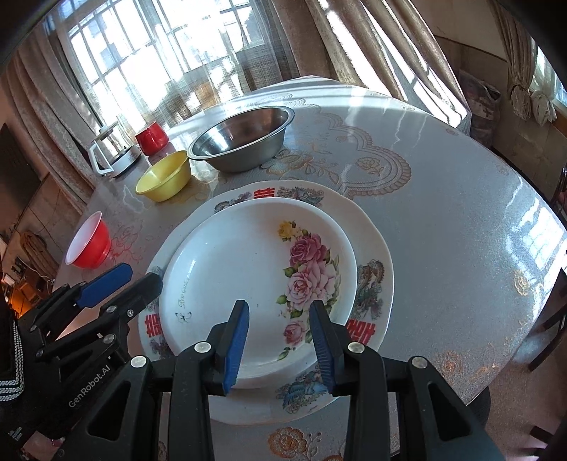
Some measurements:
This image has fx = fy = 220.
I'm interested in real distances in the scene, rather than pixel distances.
what is distance between the spot at pixel (265, 281) and the spot at pixel (457, 187) 24.5 centimetres
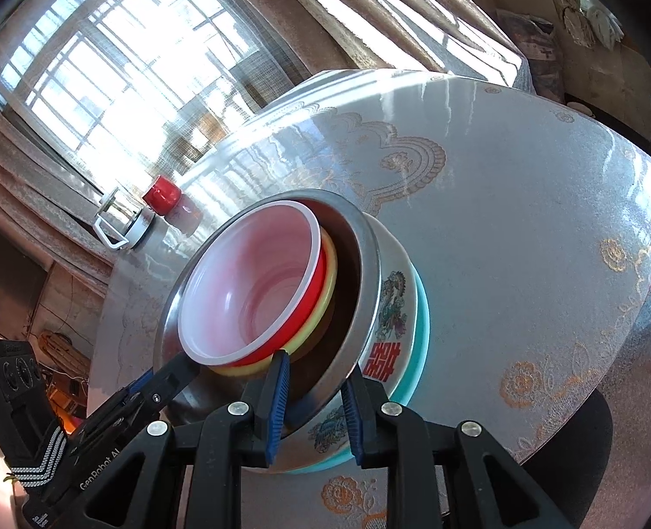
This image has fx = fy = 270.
what is distance between the spot at pixel (305, 76) and the spot at pixel (449, 405) 116.9 centimetres
